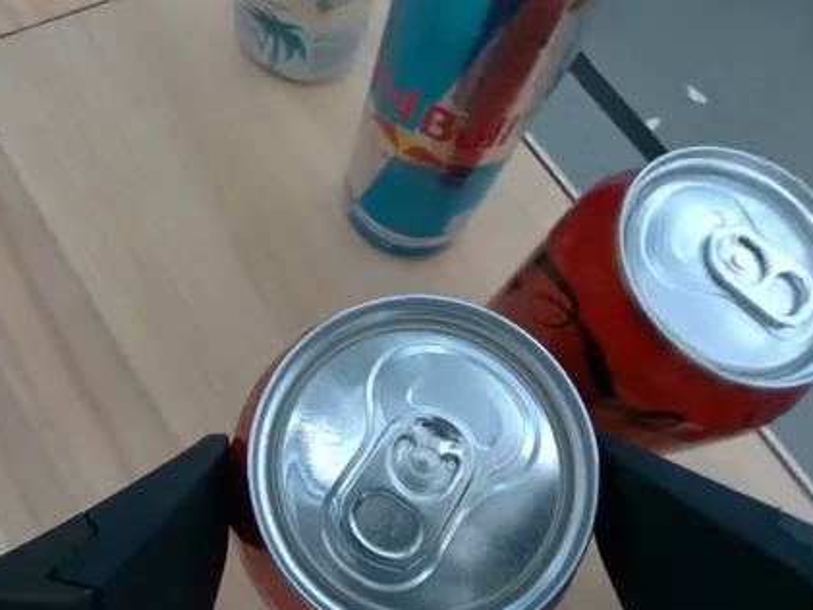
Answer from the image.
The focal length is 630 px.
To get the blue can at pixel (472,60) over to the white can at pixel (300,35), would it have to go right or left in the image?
left
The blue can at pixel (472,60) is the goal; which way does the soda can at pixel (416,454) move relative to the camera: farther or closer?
farther
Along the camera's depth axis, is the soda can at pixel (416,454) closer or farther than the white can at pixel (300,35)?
closer
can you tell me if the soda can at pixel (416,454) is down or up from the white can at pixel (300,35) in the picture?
down
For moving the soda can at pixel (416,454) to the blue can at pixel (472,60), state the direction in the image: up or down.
up
